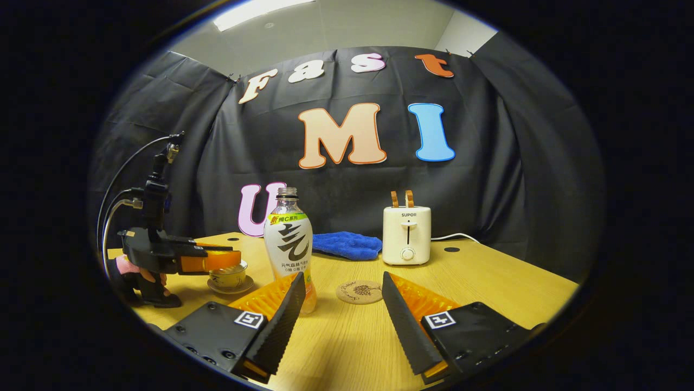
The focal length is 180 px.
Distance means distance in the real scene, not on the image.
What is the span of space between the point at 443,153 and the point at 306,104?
0.726m

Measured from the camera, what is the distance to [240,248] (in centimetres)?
54.3

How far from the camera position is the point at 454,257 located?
43.1 cm

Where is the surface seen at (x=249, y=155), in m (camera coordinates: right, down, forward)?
(-0.560, -0.287, 0.848)

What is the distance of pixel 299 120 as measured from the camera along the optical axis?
2.551 feet

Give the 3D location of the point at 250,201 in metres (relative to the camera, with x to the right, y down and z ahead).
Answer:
(-0.523, 0.007, 0.826)

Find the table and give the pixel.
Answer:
(488,282)

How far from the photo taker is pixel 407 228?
1.332 ft

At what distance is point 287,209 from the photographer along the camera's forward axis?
0.205 m

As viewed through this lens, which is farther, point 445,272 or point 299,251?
point 445,272

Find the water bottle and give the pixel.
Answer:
(289,244)

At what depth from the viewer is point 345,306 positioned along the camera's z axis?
244 mm

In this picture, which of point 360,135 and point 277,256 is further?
point 360,135

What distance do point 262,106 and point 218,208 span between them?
0.773 metres

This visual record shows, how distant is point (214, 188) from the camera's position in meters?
0.855

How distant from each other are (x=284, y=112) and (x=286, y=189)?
831 millimetres

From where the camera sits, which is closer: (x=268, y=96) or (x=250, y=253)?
(x=250, y=253)

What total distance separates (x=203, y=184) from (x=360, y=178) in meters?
0.981

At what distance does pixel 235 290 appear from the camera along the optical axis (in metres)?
0.222
